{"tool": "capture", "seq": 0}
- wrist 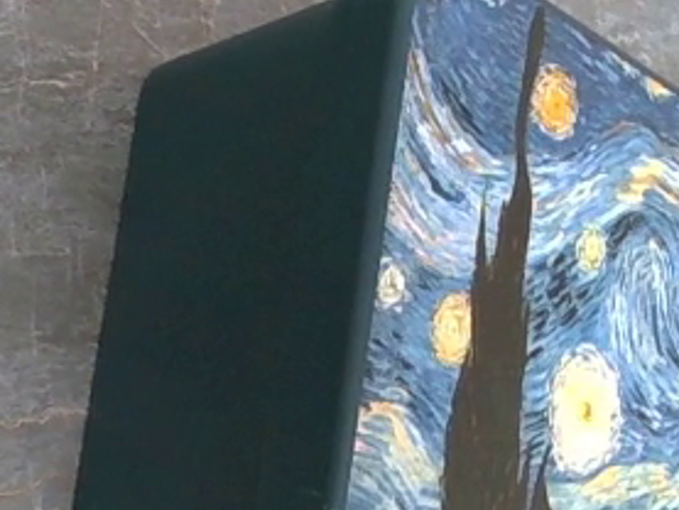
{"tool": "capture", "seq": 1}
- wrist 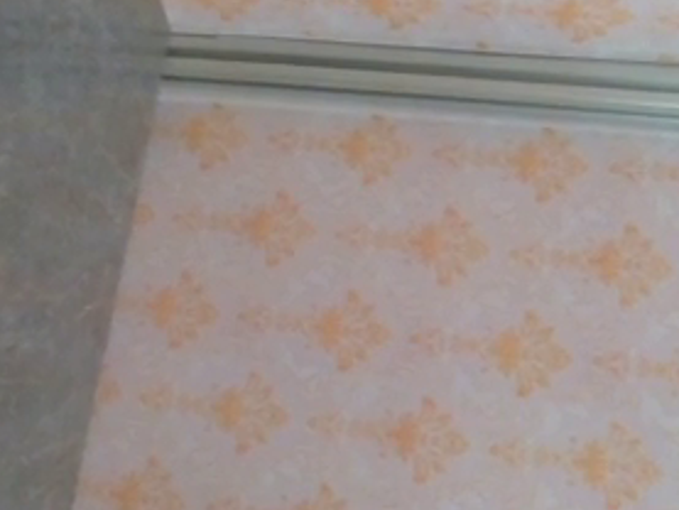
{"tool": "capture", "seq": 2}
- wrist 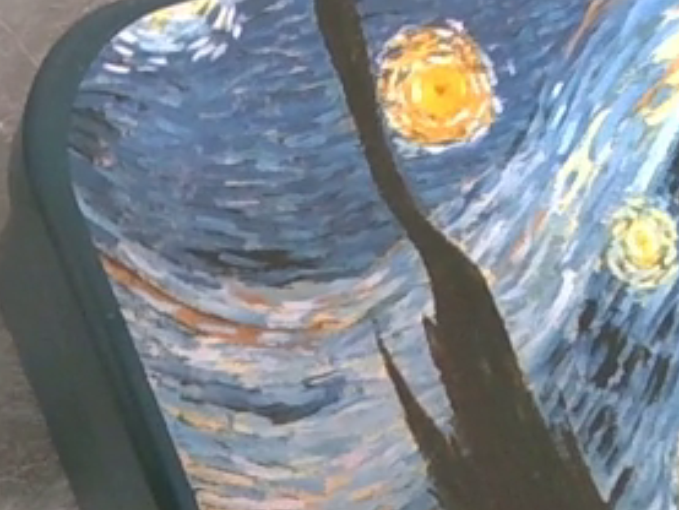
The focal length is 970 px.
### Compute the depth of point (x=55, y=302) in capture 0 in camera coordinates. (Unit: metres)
0.187 meters

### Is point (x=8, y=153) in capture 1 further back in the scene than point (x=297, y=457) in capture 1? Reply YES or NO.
NO

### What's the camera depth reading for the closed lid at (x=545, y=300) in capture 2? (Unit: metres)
0.097 meters

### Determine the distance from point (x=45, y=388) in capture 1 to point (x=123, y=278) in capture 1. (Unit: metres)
0.205 meters

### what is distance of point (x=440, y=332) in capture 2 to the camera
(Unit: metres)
0.092 meters

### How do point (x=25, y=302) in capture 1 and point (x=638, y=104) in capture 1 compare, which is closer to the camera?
Point (x=25, y=302) in capture 1

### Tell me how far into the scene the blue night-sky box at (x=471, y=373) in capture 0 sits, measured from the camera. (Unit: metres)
0.159 meters

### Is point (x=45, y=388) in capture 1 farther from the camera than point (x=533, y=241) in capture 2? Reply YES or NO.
YES

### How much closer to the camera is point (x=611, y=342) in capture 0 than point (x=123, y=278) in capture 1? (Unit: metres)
0.528 meters

